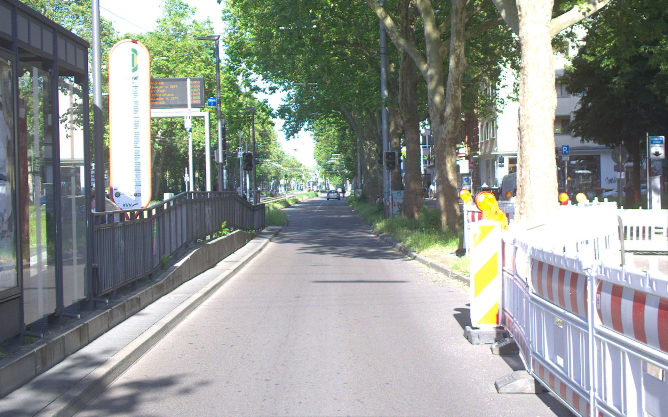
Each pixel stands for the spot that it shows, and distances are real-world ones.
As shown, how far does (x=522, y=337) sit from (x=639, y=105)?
166 feet

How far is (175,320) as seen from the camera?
12985mm

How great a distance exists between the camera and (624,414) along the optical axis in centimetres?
635

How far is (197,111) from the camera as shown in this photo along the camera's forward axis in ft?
85.0

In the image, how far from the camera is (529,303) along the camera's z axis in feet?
34.1

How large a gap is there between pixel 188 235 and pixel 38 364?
33.3 ft

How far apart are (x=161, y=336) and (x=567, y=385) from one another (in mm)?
5011

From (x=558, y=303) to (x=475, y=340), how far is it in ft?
13.6

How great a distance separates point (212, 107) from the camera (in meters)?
26.0

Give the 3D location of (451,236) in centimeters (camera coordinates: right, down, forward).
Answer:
(279, 74, 2782)

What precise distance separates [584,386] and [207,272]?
1348cm

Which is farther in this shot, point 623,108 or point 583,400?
point 623,108

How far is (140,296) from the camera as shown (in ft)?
44.8

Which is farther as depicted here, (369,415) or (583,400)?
(369,415)

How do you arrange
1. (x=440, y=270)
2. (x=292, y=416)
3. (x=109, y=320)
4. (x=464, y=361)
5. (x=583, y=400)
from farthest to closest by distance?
(x=440, y=270)
(x=109, y=320)
(x=464, y=361)
(x=292, y=416)
(x=583, y=400)

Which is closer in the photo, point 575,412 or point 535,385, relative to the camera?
point 575,412

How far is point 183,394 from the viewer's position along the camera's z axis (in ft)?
29.1

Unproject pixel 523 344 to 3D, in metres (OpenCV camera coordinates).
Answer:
(1.75, 1.28, 10.91)

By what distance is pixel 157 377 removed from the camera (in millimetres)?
9799

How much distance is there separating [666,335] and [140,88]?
11.3 meters

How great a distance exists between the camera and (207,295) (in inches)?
636

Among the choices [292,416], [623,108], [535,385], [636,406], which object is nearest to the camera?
[636,406]

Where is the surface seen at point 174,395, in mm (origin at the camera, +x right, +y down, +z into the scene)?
(-1175, 1421, 8924)
